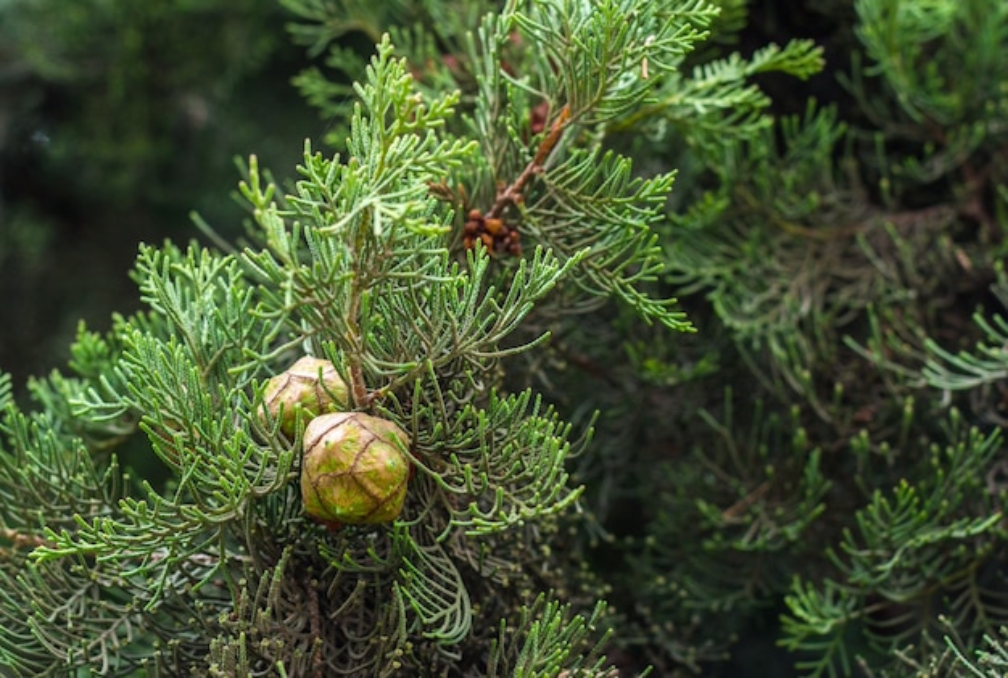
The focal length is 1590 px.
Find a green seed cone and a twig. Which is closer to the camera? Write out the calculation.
Green seed cone: pixel (355, 469), depth: about 39.7 cm
Twig: pixel (532, 166), depth: about 46.0 cm
Depths: 39.7 < 46.0
Closer to the camera: green seed cone
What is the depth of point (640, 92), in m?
0.450
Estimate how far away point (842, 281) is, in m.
0.613
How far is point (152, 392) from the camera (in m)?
0.416
